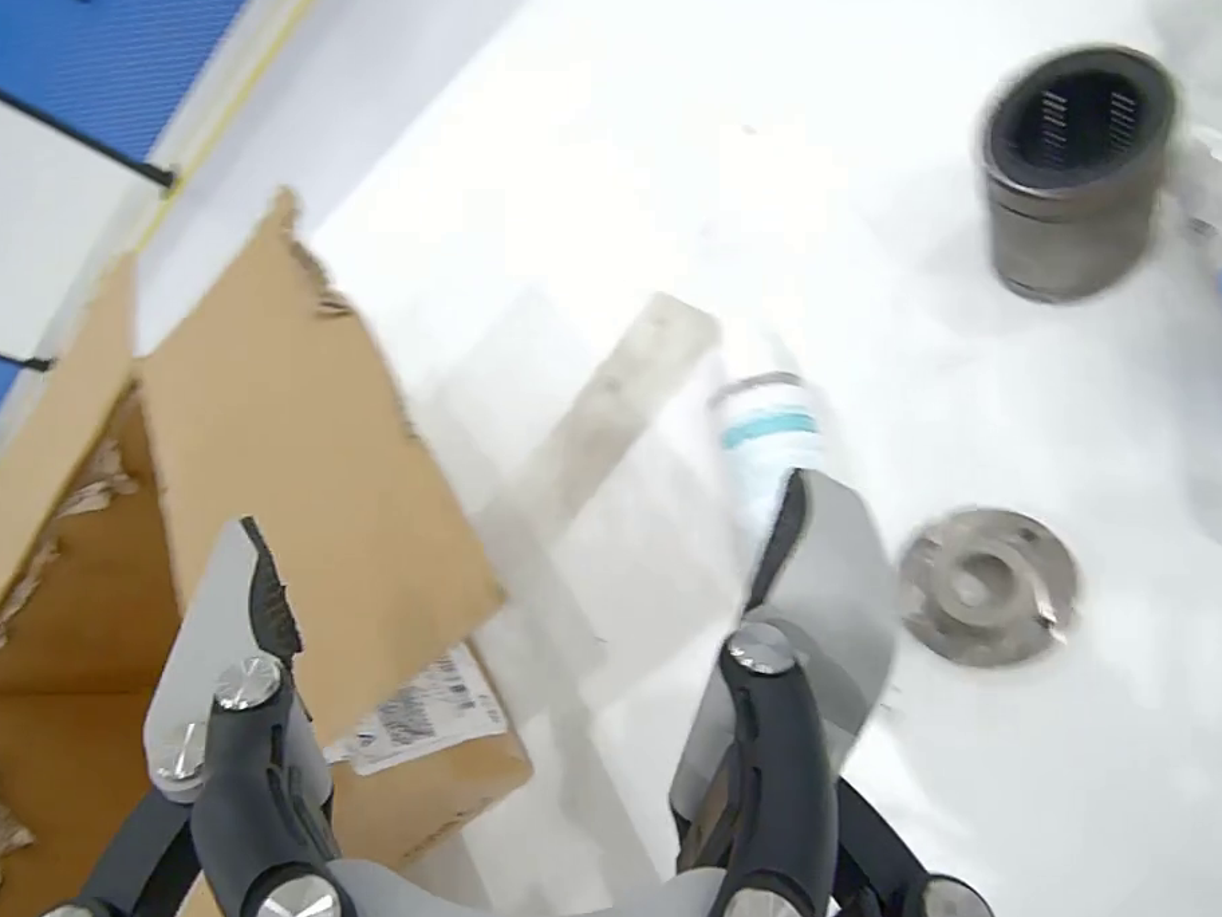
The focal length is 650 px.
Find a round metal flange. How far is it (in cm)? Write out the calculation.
Location: (986, 582)
Opposite edges: (988, 508), (988, 665)
Size in the image = 665 - 508 = 157 px
Physical size ≈ 5.5 cm
Depth = focal length × physical size / size in the image = 650 × 5.5 / 157 = 22.8 cm
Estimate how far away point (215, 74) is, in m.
2.499
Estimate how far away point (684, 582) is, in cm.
29.5
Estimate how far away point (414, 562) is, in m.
0.182
